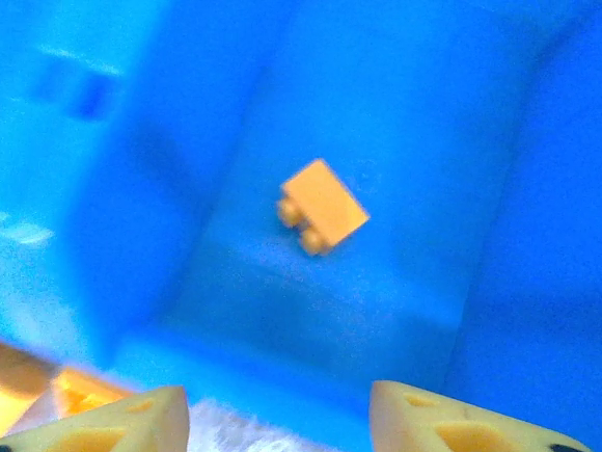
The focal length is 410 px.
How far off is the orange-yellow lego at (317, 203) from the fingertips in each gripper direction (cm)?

right 1.5 / up 2.1 / forward 8.1

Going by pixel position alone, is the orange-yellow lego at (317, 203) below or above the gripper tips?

above

